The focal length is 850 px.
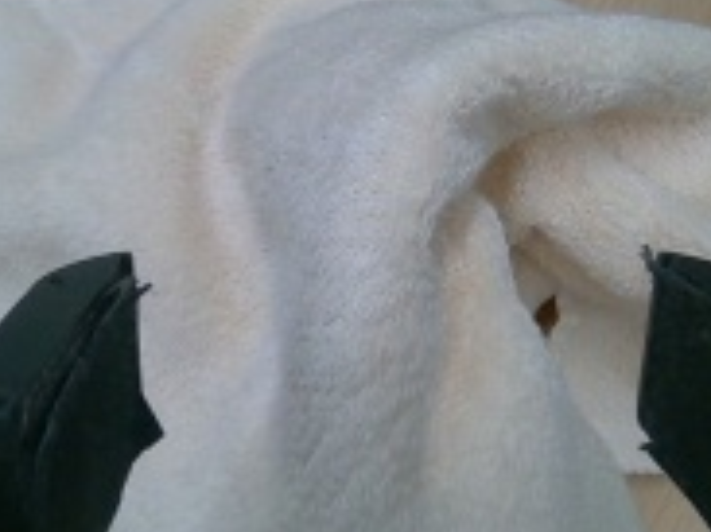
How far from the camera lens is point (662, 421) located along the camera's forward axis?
0.328ft

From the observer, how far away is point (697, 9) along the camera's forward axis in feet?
1.02

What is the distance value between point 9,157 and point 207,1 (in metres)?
0.07

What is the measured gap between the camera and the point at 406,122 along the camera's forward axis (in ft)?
0.59

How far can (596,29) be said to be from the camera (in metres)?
0.19

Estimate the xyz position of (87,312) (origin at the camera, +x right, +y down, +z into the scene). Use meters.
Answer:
(-0.028, 0.005, 0.085)

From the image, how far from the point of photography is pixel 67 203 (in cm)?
22.5

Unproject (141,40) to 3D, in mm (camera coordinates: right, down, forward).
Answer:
(-65, -68, 251)

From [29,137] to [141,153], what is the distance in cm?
4.1

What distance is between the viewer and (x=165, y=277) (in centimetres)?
21.5

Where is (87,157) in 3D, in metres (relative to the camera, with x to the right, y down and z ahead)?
(-0.075, -0.030, 0.230)

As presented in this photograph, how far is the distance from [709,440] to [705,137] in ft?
0.43

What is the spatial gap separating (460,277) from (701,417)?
0.10m

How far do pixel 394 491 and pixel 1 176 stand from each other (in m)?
0.14

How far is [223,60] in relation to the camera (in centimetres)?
23.8

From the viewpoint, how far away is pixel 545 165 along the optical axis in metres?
0.21

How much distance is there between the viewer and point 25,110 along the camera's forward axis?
24.8 centimetres
